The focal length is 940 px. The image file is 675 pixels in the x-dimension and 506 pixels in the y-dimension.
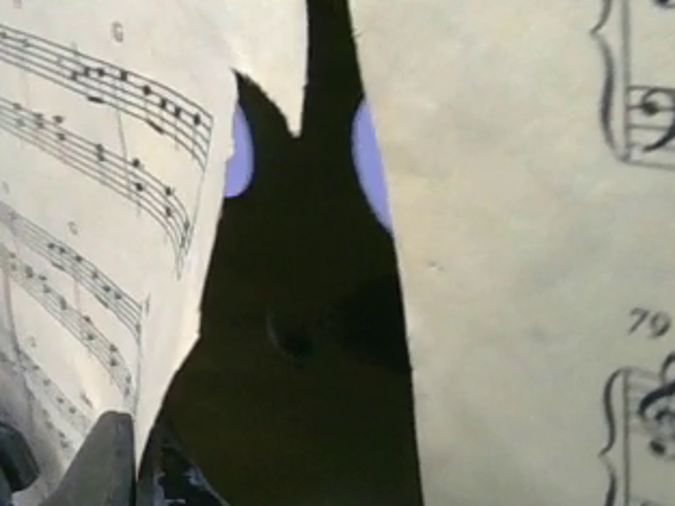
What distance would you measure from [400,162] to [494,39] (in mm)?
18

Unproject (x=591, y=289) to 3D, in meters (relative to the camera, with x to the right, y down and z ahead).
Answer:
(0.023, 0.004, 0.095)

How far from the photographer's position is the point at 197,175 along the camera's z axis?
12.9 centimetres

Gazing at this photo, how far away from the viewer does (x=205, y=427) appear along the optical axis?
0.167m

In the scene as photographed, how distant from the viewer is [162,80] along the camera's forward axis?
0.127 m

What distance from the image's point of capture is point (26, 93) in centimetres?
15.2

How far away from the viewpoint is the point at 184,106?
12.6cm

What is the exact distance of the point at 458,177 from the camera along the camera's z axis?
100mm

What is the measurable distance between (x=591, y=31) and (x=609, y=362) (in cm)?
3.1

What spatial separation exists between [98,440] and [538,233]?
62 mm

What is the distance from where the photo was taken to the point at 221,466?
0.168m

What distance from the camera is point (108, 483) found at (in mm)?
103

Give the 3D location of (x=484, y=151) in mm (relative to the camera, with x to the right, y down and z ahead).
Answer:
(14, -10, 97)

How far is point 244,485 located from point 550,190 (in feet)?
0.305

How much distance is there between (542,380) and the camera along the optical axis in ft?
0.333

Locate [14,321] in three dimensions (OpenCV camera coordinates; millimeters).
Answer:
(-69, 15, 191)
